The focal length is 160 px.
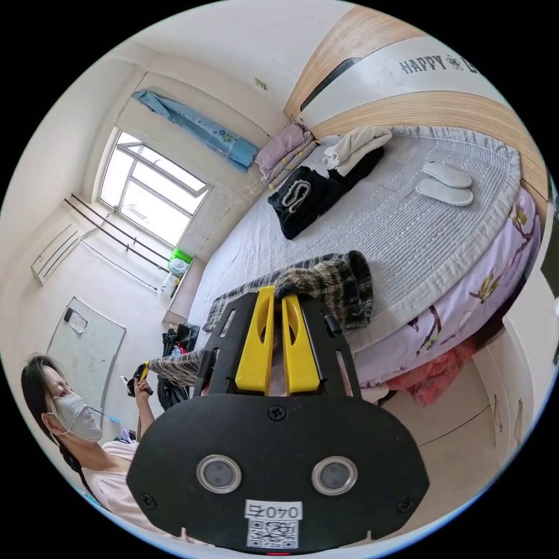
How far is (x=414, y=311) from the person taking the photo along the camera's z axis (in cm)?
22.1

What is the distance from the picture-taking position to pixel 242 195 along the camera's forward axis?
1951mm

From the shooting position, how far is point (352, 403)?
1.81 inches

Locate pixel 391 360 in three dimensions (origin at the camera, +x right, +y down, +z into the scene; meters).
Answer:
(0.196, 0.131, 0.235)

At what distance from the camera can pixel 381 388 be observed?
0.38 metres

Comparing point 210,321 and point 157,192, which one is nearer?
point 210,321

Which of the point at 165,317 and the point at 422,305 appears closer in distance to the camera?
the point at 422,305

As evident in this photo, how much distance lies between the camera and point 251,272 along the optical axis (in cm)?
87.7

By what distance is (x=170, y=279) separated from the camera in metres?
2.12

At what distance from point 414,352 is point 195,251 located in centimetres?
290.9

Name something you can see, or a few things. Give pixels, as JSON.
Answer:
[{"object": "black-brown plaid pants", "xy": [326, 279]}]

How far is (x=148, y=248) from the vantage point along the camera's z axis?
2133mm

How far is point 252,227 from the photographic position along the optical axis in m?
1.37

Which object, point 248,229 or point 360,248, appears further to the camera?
point 248,229

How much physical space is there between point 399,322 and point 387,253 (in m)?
0.15

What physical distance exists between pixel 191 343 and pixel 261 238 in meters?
0.90

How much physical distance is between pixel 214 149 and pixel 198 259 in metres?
1.71

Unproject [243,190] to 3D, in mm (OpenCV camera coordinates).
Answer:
(-503, -1254, 1899)
